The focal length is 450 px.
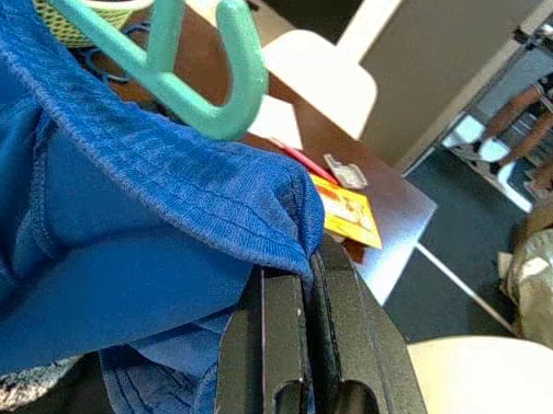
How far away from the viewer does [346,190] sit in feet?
2.165

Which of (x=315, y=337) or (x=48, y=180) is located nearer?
(x=315, y=337)

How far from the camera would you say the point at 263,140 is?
0.662 m

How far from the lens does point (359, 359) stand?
70 millimetres

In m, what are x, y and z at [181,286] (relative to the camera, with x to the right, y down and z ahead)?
(-0.024, 0.020, 0.113)

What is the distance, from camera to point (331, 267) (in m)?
0.087

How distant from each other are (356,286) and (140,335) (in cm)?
7.0

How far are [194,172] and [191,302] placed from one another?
0.033 metres

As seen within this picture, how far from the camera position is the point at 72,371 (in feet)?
0.933

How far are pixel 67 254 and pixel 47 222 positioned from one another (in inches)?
0.52

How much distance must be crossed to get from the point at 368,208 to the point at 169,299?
562mm

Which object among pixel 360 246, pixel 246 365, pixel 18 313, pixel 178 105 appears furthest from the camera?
pixel 360 246

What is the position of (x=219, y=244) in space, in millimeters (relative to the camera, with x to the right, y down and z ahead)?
(-11, 7, 86)

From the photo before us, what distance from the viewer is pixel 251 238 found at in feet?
0.284

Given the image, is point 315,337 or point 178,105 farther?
point 178,105

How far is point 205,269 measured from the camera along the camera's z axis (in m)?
0.109

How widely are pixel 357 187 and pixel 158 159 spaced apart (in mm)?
605

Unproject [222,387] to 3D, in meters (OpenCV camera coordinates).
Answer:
(-0.008, 0.027, 0.067)

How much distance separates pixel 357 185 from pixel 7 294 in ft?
1.920

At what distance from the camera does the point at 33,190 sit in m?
0.150

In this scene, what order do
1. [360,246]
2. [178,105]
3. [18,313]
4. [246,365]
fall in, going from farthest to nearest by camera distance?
[360,246] → [18,313] → [178,105] → [246,365]

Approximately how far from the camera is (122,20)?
0.573 meters

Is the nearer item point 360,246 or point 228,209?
point 228,209
